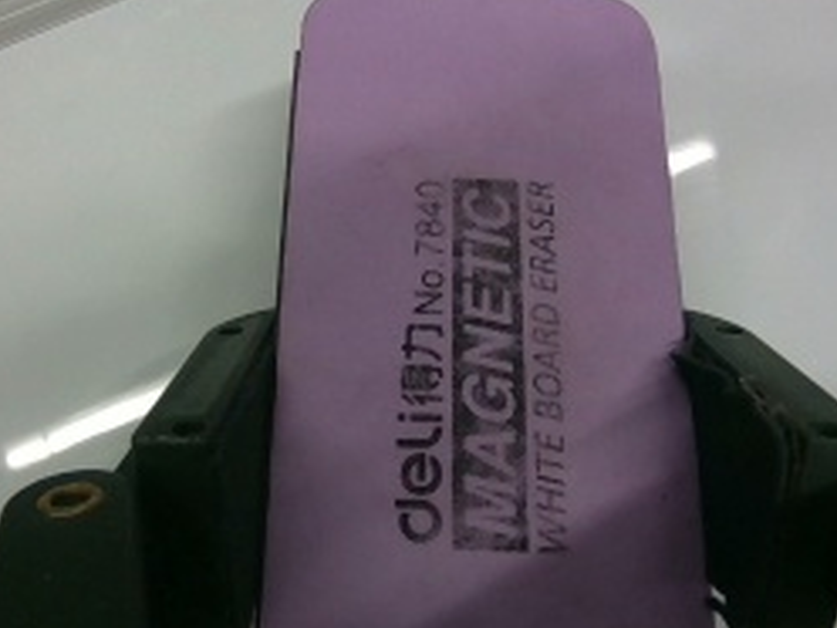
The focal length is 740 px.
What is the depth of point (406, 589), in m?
0.075
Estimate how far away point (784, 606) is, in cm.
6.9
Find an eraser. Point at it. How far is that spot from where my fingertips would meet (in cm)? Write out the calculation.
Where the fingertips would meet: at (464, 390), depth ~ 11.4 cm
Eraser: at (484, 619), depth ~ 7.4 cm
Forward = object depth - fingertip depth = 7.4 - 11.4 = -4.0 cm
Right of the fingertips ~ -0.1 cm
Down from the fingertips ~ 2.1 cm
Total distance = sqrt(forward**2 + right**2 + down**2) = sqrt((-4.0)**2 + (-0.1)**2 + 2.1**2) = 4.5 cm
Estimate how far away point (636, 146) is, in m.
0.091
